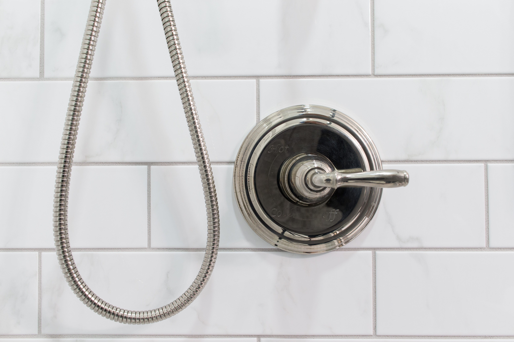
Actual length of the chrome lever handle, please. Measure in m. Format: JSON
Answer: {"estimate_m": 0.097}
If I'm looking through this camera, how far away is the chrome lever handle in m? Format: JSON
Answer: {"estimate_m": 0.357}
